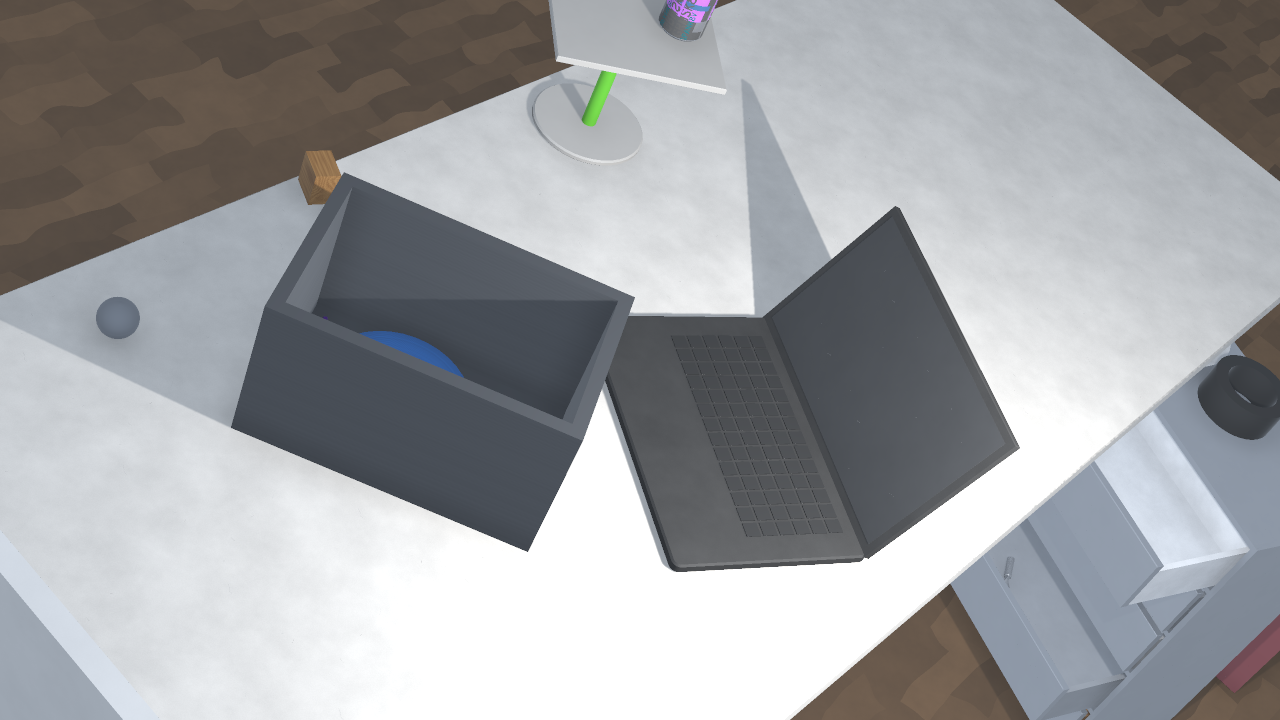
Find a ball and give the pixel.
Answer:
(117, 317)

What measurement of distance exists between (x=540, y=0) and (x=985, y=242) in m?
1.532

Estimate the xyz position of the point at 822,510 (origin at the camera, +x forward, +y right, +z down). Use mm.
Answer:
(1867, 186, 154)

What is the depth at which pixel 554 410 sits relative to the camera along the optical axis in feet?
6.064

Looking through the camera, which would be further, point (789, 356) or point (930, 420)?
point (789, 356)

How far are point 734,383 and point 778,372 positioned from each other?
0.062 m

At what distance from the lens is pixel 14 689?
133.3 centimetres

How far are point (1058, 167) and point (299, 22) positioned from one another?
4.846ft

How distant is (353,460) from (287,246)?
0.297 metres

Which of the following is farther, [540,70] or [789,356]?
[540,70]

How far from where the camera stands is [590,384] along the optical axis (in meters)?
1.653

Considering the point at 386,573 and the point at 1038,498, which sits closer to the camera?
the point at 386,573

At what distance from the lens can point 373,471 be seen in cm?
169.6

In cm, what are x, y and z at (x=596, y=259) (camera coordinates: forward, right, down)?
(202.3, -4.8, -11.1)

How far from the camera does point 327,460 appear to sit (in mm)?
1701

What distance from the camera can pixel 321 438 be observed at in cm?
168.2

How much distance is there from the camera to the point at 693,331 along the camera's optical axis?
198.0 centimetres

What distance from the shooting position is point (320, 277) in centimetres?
177.2
